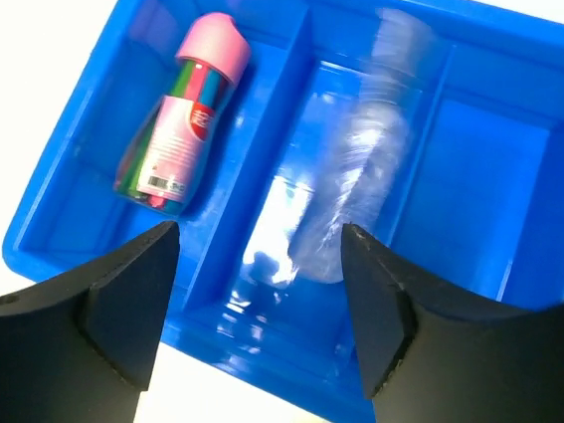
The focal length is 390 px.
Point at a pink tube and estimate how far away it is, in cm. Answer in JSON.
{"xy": [185, 114], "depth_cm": 23.0}
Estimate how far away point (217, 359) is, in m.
0.166
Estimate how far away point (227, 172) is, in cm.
26.4
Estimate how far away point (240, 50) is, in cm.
24.8
